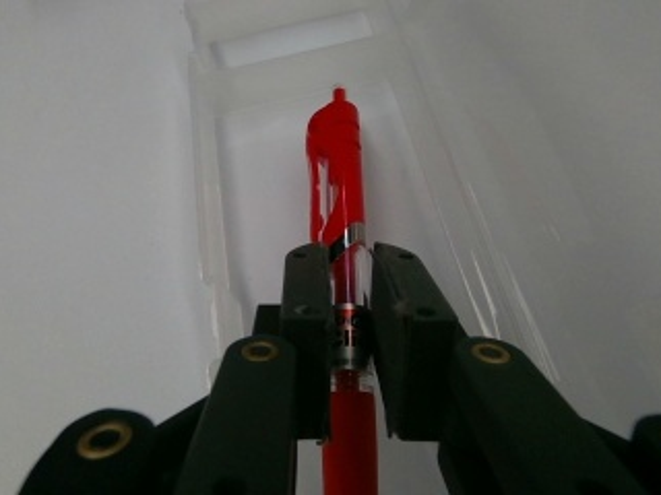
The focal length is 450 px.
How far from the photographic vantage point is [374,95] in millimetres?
164

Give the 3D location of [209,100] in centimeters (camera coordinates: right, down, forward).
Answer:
(-4.6, -5.6, 16.9)

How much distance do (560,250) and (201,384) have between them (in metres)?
0.109

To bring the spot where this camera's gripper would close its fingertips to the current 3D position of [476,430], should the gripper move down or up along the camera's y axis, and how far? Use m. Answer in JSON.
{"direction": "down", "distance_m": 0.017}

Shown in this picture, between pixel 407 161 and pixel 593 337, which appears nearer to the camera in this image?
pixel 593 337

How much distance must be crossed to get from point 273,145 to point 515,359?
0.114 metres

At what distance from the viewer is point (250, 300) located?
132mm

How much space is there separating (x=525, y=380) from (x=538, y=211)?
0.089 metres

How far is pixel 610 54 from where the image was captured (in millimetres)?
164

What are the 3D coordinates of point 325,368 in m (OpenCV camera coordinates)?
(-0.001, 0.019, 0.072)

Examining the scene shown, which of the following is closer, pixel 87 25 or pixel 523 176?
pixel 523 176

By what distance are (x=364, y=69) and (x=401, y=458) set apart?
13.3 centimetres

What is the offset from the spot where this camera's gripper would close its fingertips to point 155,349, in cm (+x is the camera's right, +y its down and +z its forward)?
(-5.3, 2.3, 1.5)

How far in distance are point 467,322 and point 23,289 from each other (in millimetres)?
138

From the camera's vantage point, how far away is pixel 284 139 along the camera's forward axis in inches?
6.21

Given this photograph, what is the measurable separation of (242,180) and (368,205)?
1.72 inches

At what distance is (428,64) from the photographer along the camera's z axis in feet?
0.552

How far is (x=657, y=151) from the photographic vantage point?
0.476 ft

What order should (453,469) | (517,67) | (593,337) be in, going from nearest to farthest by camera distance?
(453,469)
(593,337)
(517,67)

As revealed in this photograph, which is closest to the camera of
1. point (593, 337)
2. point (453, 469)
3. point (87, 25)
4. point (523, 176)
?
point (453, 469)

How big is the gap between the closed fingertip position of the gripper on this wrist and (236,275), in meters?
0.038

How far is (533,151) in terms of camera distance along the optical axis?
0.148 meters

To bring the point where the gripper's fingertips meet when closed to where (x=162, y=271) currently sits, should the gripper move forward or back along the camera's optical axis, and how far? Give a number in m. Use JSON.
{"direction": "forward", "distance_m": 0.026}

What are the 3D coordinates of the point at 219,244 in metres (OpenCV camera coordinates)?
(-0.035, -0.001, 0.141)

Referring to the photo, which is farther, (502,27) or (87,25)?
(87,25)

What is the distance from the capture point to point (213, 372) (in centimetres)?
12.3

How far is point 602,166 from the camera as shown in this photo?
0.473 ft
